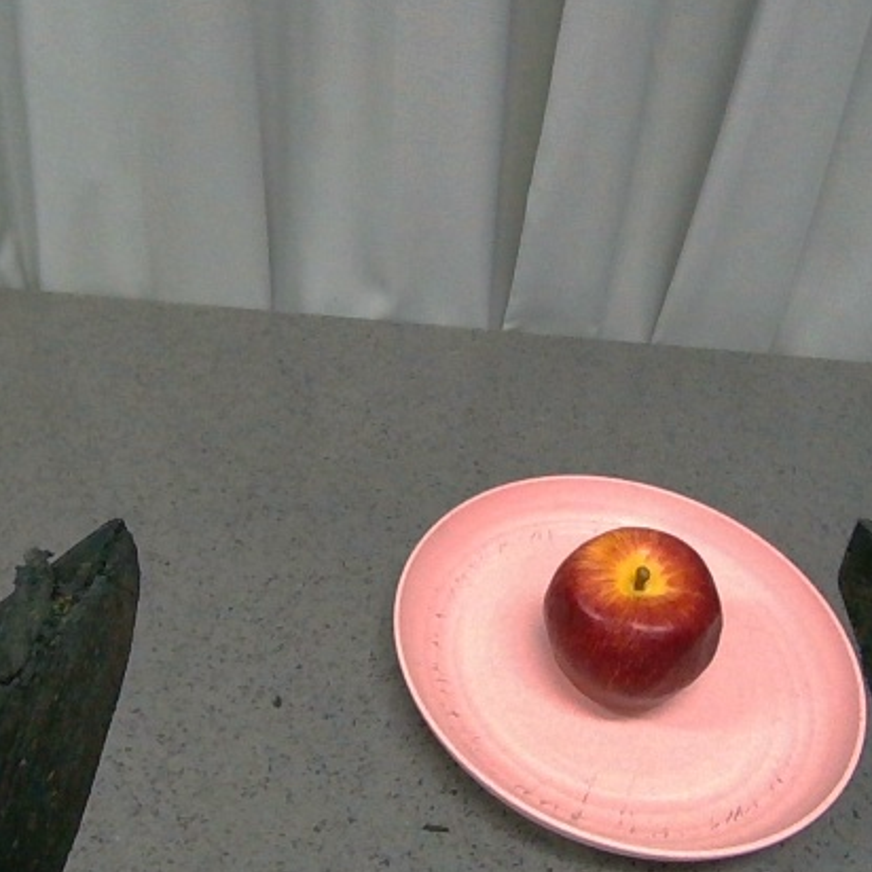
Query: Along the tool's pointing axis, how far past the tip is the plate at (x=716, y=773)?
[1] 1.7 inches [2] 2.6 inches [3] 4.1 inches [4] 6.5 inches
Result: 4
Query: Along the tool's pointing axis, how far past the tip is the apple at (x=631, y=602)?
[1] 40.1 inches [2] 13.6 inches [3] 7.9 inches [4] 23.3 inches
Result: 3
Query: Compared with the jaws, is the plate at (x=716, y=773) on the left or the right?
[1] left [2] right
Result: 2
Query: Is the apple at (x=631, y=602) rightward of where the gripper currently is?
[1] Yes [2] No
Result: 1
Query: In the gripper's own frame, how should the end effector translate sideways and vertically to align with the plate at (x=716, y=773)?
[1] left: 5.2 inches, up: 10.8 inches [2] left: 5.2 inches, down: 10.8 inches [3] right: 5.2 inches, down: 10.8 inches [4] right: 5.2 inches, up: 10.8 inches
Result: 3
